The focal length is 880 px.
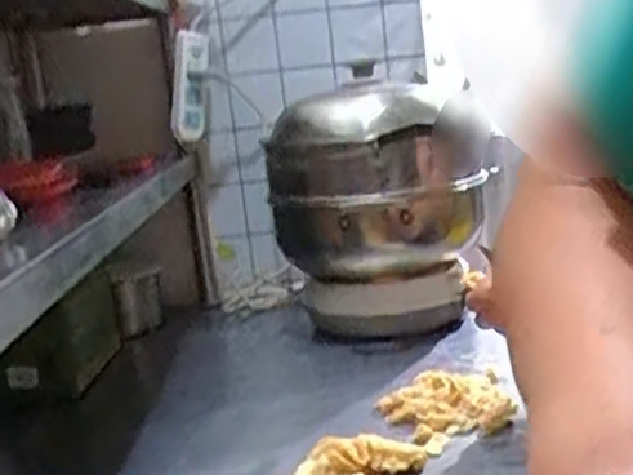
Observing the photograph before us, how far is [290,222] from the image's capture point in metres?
1.31

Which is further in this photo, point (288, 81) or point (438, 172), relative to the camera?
point (288, 81)

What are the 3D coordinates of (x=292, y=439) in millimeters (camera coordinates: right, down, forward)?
(-30, 248, 1085)

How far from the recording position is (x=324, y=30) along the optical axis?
5.265 ft

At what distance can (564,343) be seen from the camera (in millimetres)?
290

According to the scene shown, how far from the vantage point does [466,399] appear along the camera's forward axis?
3.351 feet

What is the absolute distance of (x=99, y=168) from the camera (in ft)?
4.38

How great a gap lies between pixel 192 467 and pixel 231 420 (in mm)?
145

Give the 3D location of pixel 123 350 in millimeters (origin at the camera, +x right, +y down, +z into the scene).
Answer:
(-317, 185, 1458)

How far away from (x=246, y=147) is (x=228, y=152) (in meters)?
0.04

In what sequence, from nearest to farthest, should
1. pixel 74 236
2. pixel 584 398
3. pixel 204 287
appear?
1. pixel 584 398
2. pixel 74 236
3. pixel 204 287

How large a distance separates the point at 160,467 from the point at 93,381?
1.332 ft

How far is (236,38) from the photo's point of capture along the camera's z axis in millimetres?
1594

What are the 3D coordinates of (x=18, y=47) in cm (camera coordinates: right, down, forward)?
(-47.3, -30.2, 141.8)

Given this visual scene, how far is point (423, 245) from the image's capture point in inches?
53.16

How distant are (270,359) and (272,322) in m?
0.20

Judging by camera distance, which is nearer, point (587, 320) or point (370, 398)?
point (587, 320)

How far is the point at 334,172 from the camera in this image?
1324mm

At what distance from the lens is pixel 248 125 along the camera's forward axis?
5.434 ft

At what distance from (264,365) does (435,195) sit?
36.2 cm

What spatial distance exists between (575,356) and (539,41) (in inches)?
59.60

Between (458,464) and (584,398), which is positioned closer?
(584,398)

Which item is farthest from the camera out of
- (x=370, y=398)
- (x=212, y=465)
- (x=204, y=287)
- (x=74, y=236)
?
(x=204, y=287)
